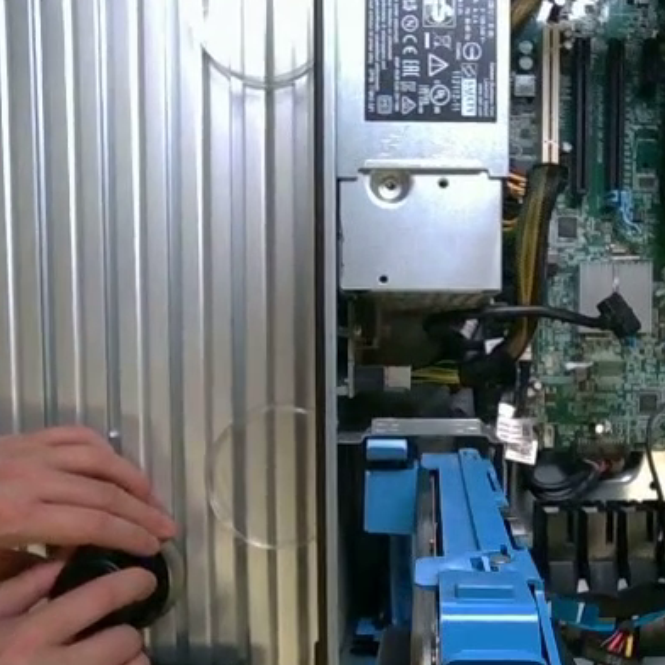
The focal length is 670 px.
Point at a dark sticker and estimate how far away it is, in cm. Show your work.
Pixel: (431, 29)
Endpoints: (367, 50), (496, 50)
Span in the image = 496 − 367 = 129 px
Actual span ≈ 4.9 cm
Distance = focal length × actual span / span in the image = 670 × 4.9 / 129 = 25.4 cm
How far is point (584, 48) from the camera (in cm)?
39.2
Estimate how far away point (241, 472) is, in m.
0.43
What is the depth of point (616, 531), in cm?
34.4
